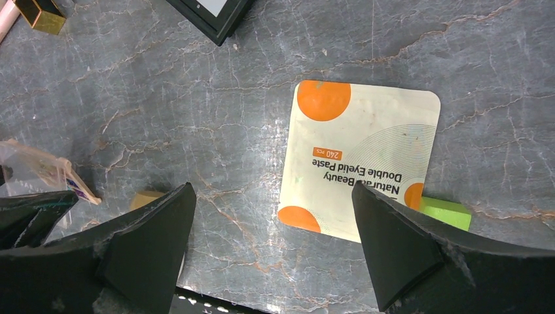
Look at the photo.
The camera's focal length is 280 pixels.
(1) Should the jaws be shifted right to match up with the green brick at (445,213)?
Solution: yes
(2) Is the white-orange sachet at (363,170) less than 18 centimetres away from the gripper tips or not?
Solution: yes
